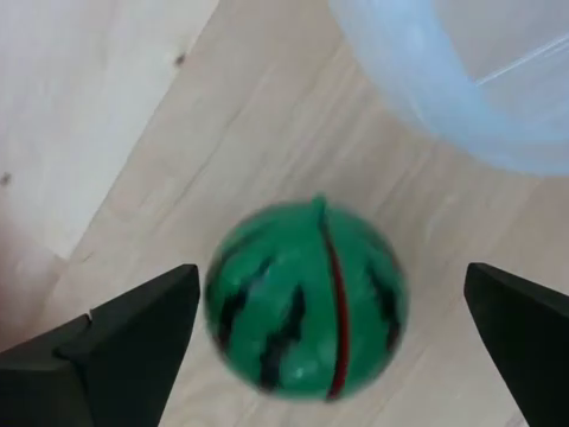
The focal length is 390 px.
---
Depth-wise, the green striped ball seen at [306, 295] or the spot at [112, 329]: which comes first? The spot at [112, 329].
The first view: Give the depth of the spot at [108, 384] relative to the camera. ~67 mm.
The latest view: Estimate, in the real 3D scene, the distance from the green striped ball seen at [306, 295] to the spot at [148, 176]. ~85 mm.
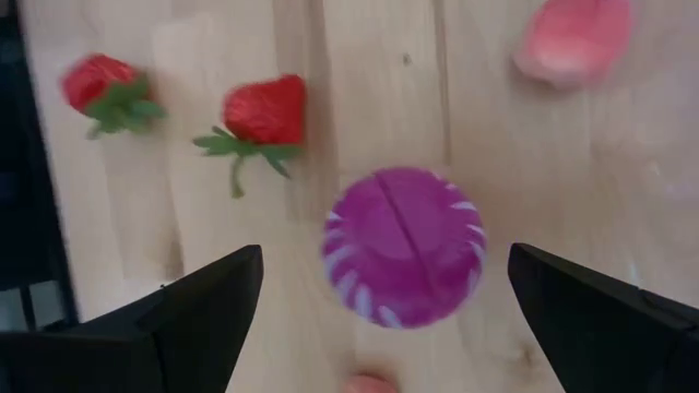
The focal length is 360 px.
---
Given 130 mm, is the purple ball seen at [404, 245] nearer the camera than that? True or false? True.
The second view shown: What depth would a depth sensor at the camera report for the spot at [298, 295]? ~168 mm.
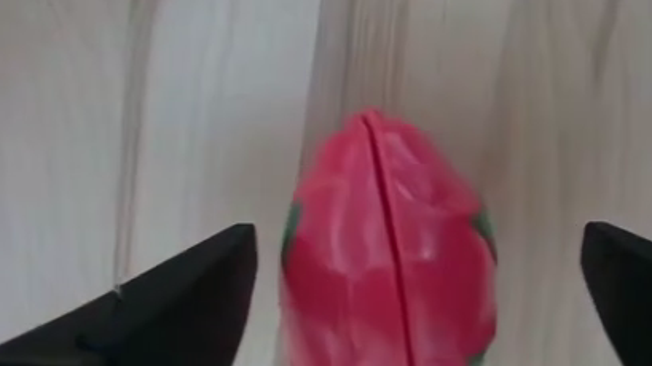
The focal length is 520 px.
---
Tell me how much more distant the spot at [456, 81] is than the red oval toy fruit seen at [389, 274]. ~40 mm.
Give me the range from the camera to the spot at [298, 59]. ~130 mm.
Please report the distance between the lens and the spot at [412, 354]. ~87 mm.
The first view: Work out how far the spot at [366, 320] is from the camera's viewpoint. ~104 mm.
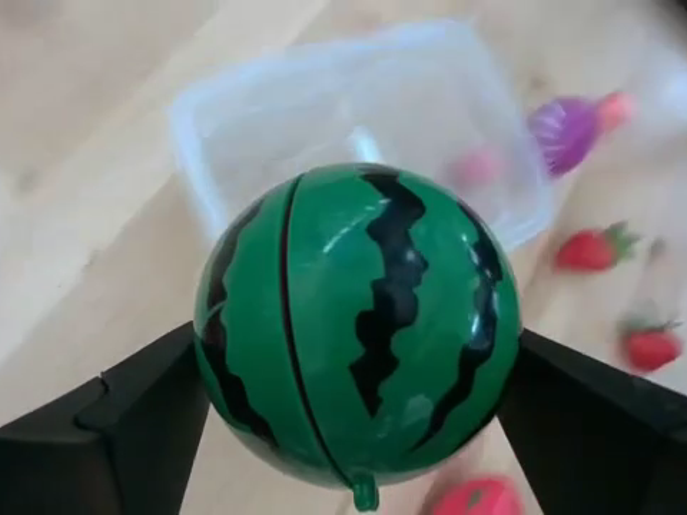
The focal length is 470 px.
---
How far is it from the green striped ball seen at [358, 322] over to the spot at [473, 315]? ~19 mm.
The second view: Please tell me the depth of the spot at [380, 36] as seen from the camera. ~138 mm.
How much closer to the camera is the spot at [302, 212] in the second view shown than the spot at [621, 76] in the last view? 285 mm.
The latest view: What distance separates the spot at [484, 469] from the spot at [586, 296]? ~158 mm.
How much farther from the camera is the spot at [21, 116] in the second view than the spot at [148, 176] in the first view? 60 mm.
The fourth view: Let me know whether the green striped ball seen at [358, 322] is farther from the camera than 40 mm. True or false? True.
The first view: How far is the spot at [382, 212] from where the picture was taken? ~148 mm.
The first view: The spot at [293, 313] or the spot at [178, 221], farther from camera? The spot at [178, 221].
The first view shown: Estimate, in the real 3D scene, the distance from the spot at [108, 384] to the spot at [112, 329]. ~9 mm.
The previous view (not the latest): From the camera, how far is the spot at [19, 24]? ~136 mm.
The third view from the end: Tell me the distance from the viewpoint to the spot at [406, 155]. ~142 mm.
